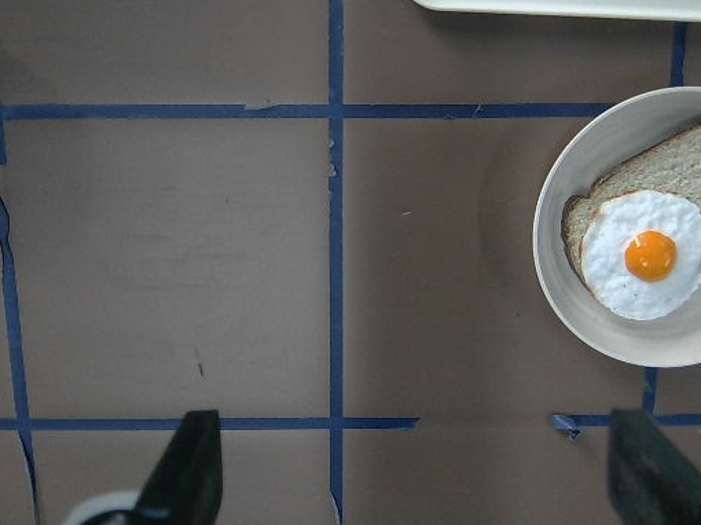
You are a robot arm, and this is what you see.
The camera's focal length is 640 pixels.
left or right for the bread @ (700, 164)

Right

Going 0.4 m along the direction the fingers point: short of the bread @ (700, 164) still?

No

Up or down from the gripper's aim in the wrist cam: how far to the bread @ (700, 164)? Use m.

Up by 0.05 m

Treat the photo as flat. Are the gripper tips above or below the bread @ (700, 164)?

Below

